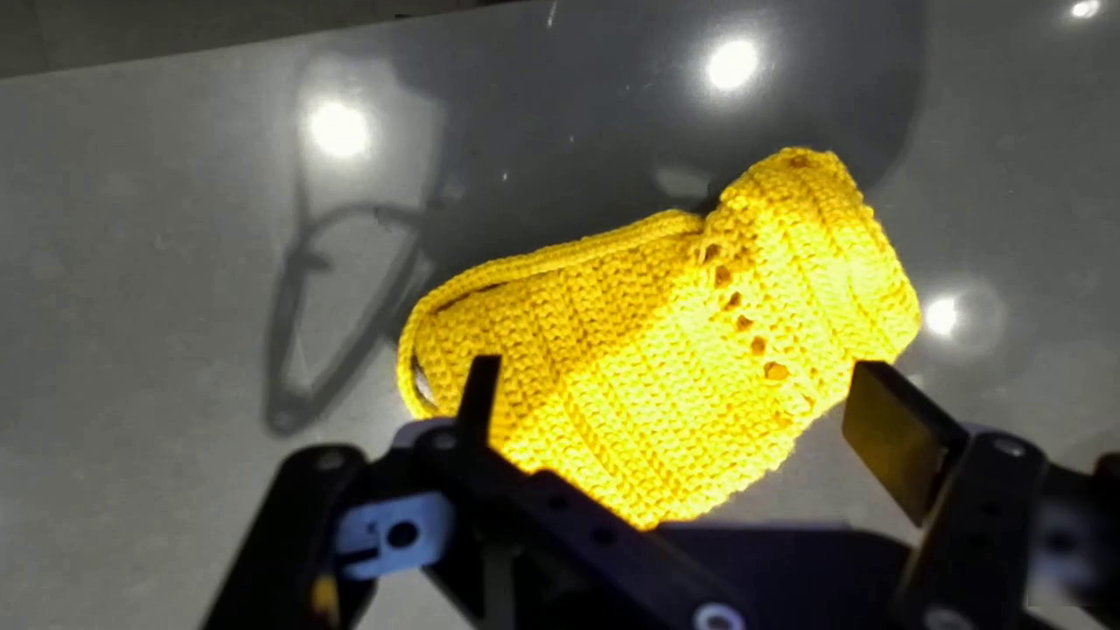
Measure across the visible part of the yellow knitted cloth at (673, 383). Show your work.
Actual size ≈ 16.3 cm
Edges: (615, 230), (719, 503)
Apparent size = sqrt((719 - 615)^2 + (503 - 230)^2) = 292 px
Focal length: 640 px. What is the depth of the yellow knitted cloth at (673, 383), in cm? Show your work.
Distance = focal length * actual size / apparent size = 640 * 16.3 / 292 = 35.7 cm
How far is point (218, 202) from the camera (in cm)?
35.2
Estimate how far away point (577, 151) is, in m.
0.371
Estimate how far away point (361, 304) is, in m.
0.362
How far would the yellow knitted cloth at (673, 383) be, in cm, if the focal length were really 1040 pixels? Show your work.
Distance = focal length * actual size / apparent size = 1040 * 16.3 / 292 = 58.1 cm
